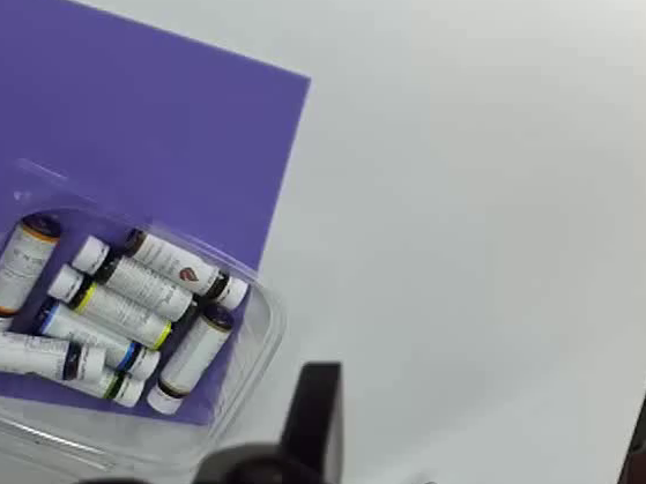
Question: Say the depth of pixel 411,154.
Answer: 566 millimeters or so.

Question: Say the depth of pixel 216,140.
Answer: 542 millimeters or so.

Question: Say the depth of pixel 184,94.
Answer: 528 millimeters or so.

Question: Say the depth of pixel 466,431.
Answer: 660 millimeters or so.

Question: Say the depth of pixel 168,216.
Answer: 554 millimeters or so.

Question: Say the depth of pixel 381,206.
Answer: 577 millimeters or so.

